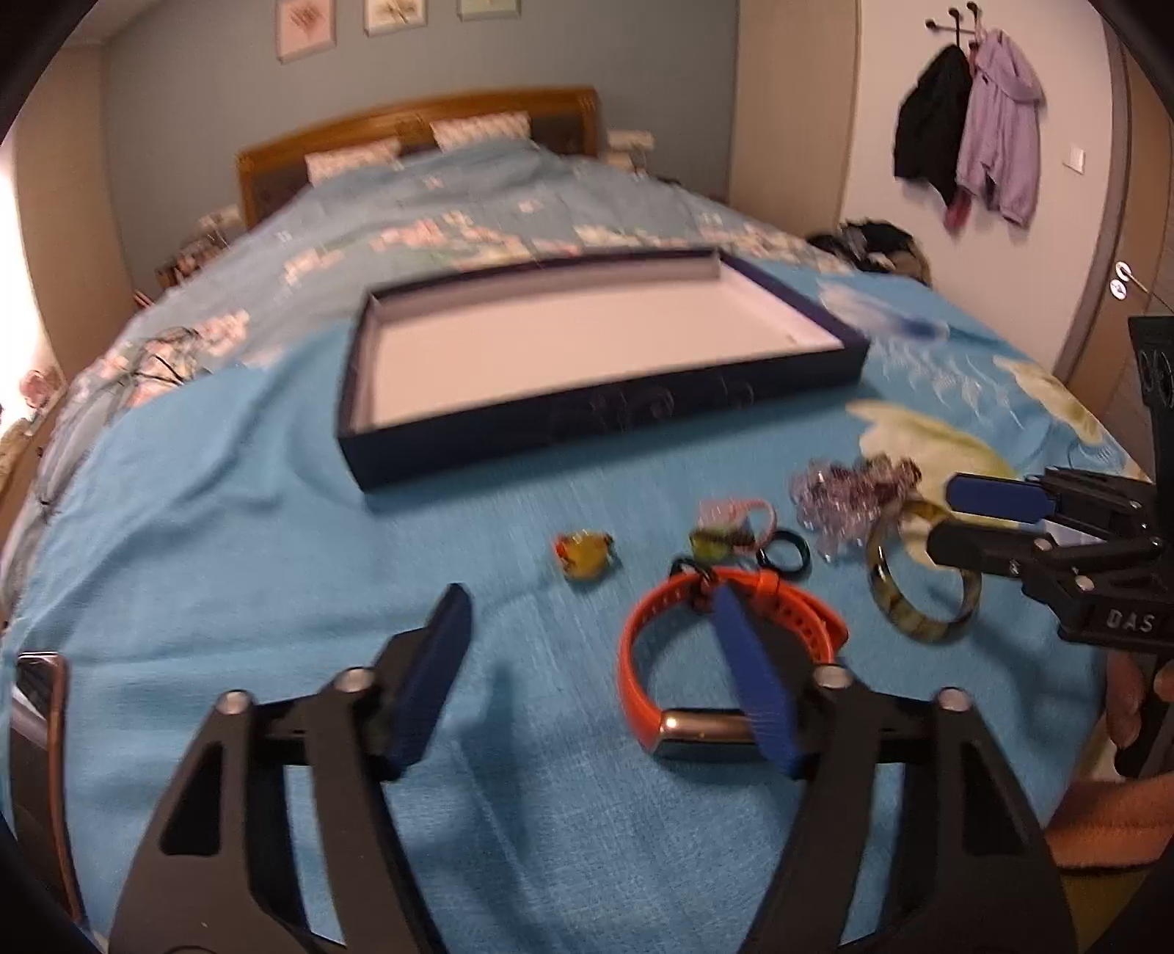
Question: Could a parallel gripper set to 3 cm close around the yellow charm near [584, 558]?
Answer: yes

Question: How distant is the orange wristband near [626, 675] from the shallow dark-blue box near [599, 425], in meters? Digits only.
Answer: 0.12

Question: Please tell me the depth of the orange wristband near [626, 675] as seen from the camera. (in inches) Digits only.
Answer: 5

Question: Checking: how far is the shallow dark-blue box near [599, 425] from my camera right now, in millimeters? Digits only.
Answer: 203

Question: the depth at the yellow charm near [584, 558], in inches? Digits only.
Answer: 6

